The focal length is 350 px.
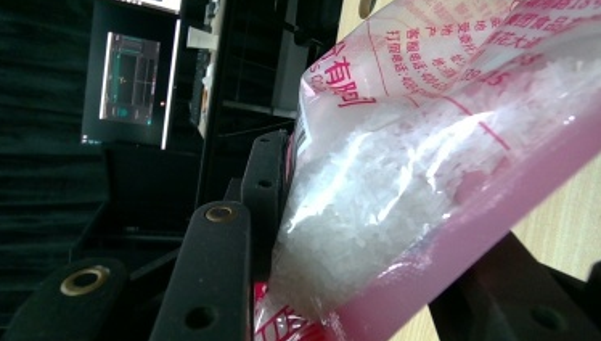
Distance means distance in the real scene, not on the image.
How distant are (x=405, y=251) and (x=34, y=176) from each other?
2372mm

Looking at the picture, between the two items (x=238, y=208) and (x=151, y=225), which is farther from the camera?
(x=151, y=225)

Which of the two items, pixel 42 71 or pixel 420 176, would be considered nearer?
pixel 420 176

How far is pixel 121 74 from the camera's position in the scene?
5.148 feet

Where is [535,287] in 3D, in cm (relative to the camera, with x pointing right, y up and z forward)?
(3.9, -1.9, 5.8)

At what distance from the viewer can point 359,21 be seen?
0.487 meters

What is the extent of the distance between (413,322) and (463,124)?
1.027 feet

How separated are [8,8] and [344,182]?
234.3 cm

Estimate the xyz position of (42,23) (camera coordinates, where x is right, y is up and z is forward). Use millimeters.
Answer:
(-1317, 751, 1759)

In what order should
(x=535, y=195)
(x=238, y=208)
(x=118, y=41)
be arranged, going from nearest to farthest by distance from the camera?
(x=535, y=195), (x=238, y=208), (x=118, y=41)

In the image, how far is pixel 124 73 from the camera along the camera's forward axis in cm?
157.0

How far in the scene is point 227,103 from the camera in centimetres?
161.9

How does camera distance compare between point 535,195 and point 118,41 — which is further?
point 118,41

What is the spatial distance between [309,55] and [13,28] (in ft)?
4.937

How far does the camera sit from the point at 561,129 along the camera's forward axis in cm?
5.5

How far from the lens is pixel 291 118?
1.714 meters

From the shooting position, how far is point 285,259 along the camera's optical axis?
0.078 metres

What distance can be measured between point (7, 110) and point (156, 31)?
3.203 feet

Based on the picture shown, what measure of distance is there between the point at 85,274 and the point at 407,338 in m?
0.334

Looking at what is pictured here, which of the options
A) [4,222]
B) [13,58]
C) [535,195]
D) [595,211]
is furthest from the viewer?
[4,222]

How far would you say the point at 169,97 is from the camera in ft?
5.289

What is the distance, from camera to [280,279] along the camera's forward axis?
80mm

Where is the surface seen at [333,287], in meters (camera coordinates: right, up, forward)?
(0.007, -0.024, 0.073)
